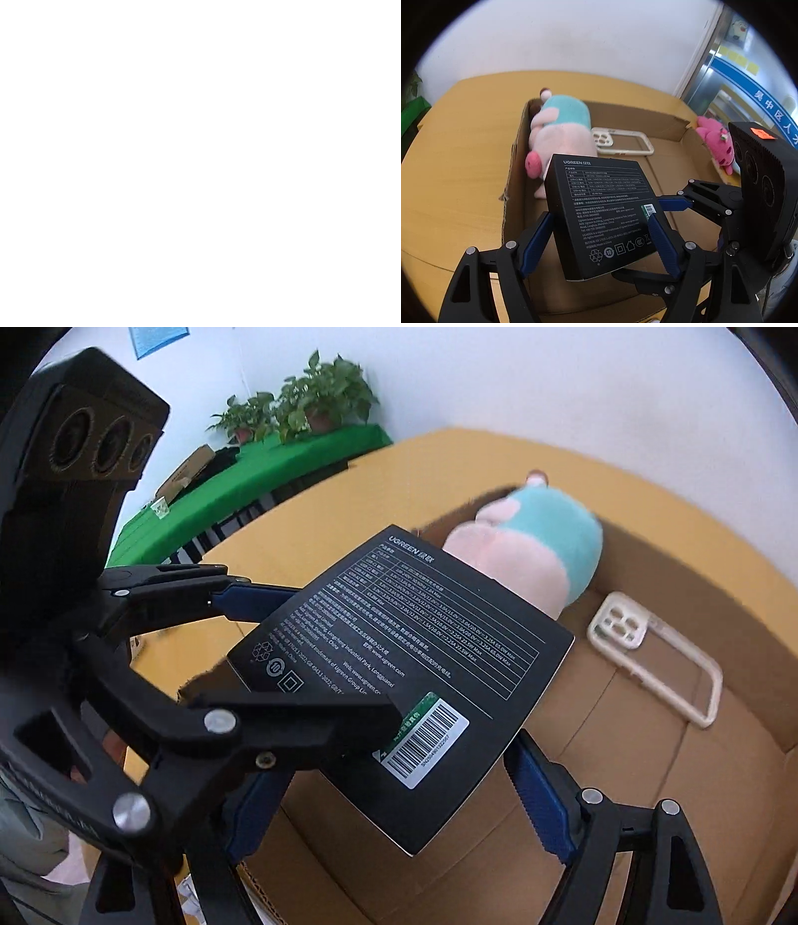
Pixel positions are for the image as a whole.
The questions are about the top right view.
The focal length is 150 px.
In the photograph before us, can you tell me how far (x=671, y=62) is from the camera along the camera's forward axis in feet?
2.022

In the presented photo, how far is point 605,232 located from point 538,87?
1.687ft

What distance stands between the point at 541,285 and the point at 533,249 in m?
0.122

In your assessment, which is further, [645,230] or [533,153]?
[533,153]

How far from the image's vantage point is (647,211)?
0.406 ft

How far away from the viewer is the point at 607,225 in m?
0.101

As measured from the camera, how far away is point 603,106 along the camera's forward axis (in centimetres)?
29.3

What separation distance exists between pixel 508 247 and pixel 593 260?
52mm

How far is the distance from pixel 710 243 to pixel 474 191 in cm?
46.0

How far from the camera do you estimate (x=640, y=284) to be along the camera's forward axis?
8.4 centimetres

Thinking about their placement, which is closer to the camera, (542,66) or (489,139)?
(489,139)

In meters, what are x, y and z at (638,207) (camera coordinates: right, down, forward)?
(0.032, 0.029, 0.122)

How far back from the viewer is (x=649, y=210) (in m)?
0.125

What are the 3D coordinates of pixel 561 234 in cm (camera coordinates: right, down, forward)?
(-2.6, 4.3, 9.8)

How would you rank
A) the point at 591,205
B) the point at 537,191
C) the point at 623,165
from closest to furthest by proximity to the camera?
the point at 591,205 < the point at 623,165 < the point at 537,191

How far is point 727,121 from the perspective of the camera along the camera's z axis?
60.7 centimetres

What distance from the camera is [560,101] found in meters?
0.204
